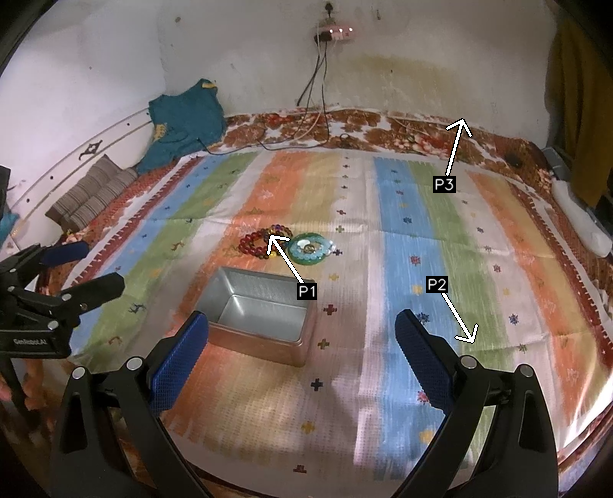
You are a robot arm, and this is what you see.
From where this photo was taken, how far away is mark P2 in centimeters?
26.1cm.

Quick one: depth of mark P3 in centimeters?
78.4cm.

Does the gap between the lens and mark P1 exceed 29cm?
Yes.

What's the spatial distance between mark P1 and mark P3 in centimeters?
103.0cm.

